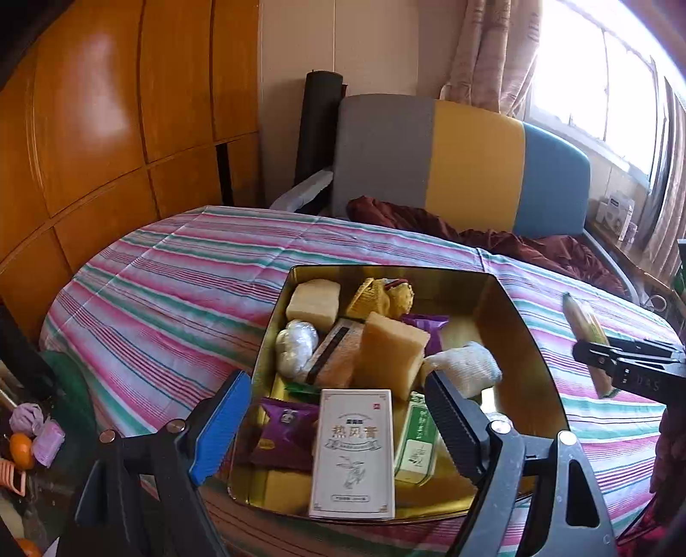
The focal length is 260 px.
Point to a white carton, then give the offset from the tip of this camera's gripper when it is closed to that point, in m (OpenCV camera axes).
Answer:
(352, 450), offset (0.010, 0.064, 0.020)

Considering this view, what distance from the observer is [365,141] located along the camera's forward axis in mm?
892

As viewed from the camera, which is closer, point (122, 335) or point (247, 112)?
point (122, 335)

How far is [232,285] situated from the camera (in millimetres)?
379

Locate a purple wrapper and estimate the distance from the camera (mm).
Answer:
(283, 433), 177 mm

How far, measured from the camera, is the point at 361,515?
0.116 metres

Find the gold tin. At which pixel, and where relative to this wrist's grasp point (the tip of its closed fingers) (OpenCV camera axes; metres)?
(528, 343), offset (0.207, 0.014, 0.099)

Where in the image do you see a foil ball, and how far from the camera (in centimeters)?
(296,347), 24.8 centimeters

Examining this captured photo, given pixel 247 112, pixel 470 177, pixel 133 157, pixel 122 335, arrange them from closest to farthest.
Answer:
1. pixel 122 335
2. pixel 133 157
3. pixel 470 177
4. pixel 247 112

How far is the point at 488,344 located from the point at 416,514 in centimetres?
22.1

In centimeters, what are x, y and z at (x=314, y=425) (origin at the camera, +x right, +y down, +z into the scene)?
(-1.7, 9.6, 18.3)

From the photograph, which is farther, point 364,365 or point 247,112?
point 247,112

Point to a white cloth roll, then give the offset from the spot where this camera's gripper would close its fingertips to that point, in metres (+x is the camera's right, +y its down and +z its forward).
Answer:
(465, 364), offset (0.117, 0.026, 0.085)

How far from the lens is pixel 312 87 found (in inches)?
34.85

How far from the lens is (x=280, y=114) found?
1.116 m

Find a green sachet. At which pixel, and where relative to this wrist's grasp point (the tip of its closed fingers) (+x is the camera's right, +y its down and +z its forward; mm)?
(418, 441), offset (61, 72, 38)

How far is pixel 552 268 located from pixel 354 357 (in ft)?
1.744

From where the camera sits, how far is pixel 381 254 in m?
0.444

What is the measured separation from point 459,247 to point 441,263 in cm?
8.5

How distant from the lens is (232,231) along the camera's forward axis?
0.529 m

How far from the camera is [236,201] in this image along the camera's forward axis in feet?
3.729

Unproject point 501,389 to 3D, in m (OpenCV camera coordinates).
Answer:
(0.182, 0.101, 0.239)

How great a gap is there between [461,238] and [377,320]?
0.417 m
